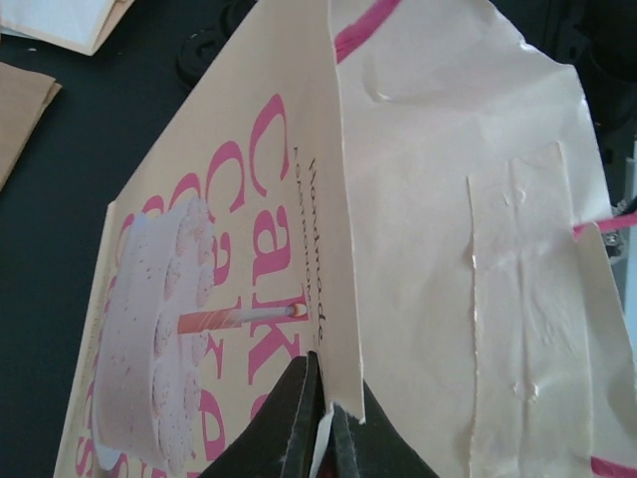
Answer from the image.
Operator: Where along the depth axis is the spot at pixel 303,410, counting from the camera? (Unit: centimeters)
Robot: It's 6.9 cm away.
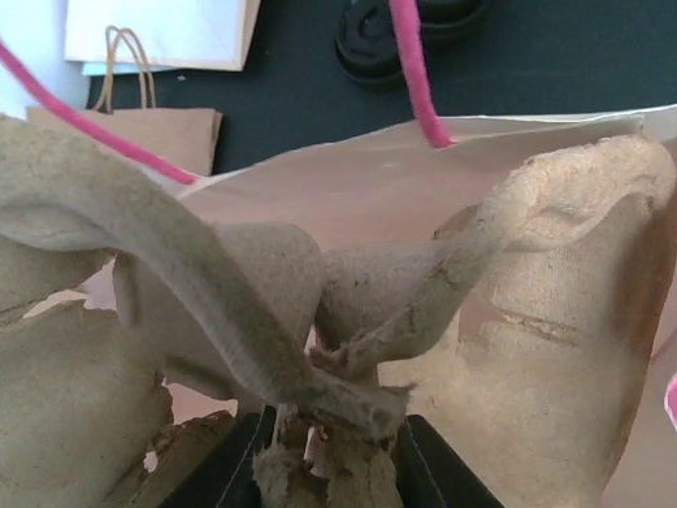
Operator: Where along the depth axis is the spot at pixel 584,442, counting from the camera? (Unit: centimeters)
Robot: It's 13.8 cm away.
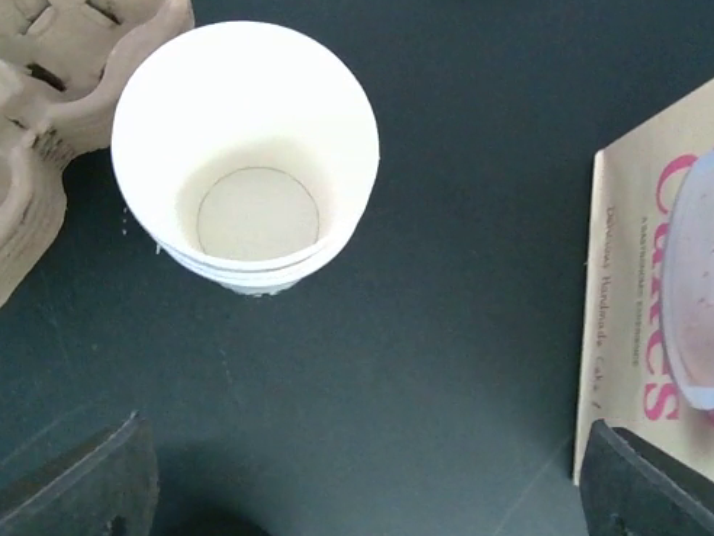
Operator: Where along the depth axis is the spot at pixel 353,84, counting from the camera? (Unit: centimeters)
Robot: It's 19.7 cm away.
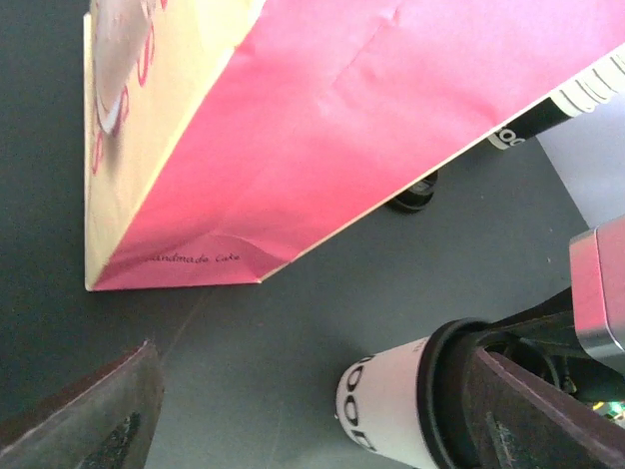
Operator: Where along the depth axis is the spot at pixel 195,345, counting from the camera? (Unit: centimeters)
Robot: It's 24.3 cm away.
